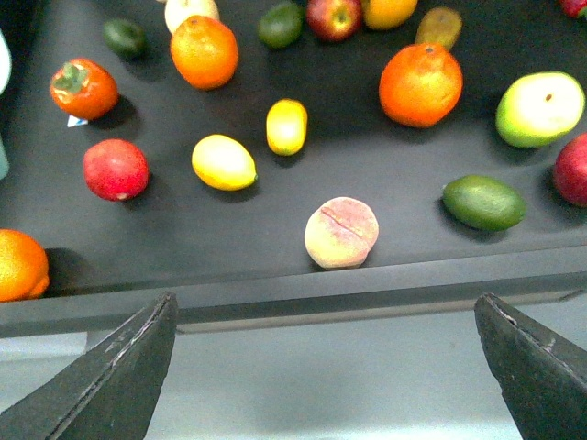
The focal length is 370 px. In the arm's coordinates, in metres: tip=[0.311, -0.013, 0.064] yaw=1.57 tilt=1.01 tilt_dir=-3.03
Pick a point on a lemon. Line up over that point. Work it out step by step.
Lemon: pixel (225, 162)
Going straight down, the gripper lands at: (347, 385)
Gap right in the picture ~ -0.137 m
Gap up in the picture ~ 0.249 m
Picture right, in the arm's axes = (cos(yaw), sin(yaw)) = (cos(1.57), sin(1.57)) = (0.001, 1.000)
Picture up, in the arm's axes = (-sin(yaw), cos(yaw)) = (-1.000, 0.001)
Move = gap right * picture right + gap up * picture up = -0.137 * (0.001, 1.000) + 0.249 * (-1.000, 0.001) = (-0.249, -0.137) m
Goal = tip + move = (0.311, -0.013) + (-0.249, -0.137) = (0.062, -0.150) m
Distance to move = sqrt((-0.249)**2 + (-0.137)**2) = 0.284 m
Already lined up (within 0.02 m)? 0.284 >= 0.02, so no
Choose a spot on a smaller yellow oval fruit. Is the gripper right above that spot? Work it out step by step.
Smaller yellow oval fruit: pixel (286, 126)
Going straight down, the gripper lands at: (347, 385)
Gap right in the picture ~ -0.061 m
Gap up in the picture ~ 0.303 m
Picture right, in the arm's axes = (cos(yaw), sin(yaw)) = (cos(1.57), sin(1.57)) = (0.001, 1.000)
Picture up, in the arm's axes = (-sin(yaw), cos(yaw)) = (-1.000, 0.001)
Move = gap right * picture right + gap up * picture up = -0.061 * (0.001, 1.000) + 0.303 * (-1.000, 0.001) = (-0.303, -0.061) m
Goal = tip + move = (0.311, -0.013) + (-0.303, -0.061) = (0.008, -0.074) m
Distance to move = sqrt((-0.303)**2 + (-0.061)**2) = 0.309 m
Lined up (within 0.02 m)? 0.309 >= 0.02, so no
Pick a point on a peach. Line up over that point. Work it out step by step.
Peach: pixel (341, 234)
Going straight down, the gripper lands at: (347, 385)
Gap right in the picture ~ 0.002 m
Gap up in the picture ~ 0.144 m
Picture right, in the arm's axes = (cos(yaw), sin(yaw)) = (cos(1.57), sin(1.57)) = (0.001, 1.000)
Picture up, in the arm's axes = (-sin(yaw), cos(yaw)) = (-1.000, 0.001)
Move = gap right * picture right + gap up * picture up = 0.002 * (0.001, 1.000) + 0.144 * (-1.000, 0.001) = (-0.144, 0.002) m
Goal = tip + move = (0.311, -0.013) + (-0.144, 0.002) = (0.167, -0.011) m
Distance to move = sqrt((-0.144)**2 + 0.002**2) = 0.144 m
Already lined up (within 0.02 m)? 0.144 >= 0.02, so no
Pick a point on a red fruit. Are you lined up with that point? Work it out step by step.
Red fruit: pixel (116, 169)
Going straight down, the gripper lands at: (347, 385)
Gap right in the picture ~ -0.276 m
Gap up in the picture ~ 0.244 m
Picture right, in the arm's axes = (cos(yaw), sin(yaw)) = (cos(1.57), sin(1.57)) = (0.001, 1.000)
Picture up, in the arm's axes = (-sin(yaw), cos(yaw)) = (-1.000, 0.001)
Move = gap right * picture right + gap up * picture up = -0.276 * (0.001, 1.000) + 0.244 * (-1.000, 0.001) = (-0.244, -0.276) m
Goal = tip + move = (0.311, -0.013) + (-0.244, -0.276) = (0.067, -0.289) m
Distance to move = sqrt((-0.244)**2 + (-0.276)**2) = 0.368 m
Lined up (within 0.02 m)? 0.368 >= 0.02, so no
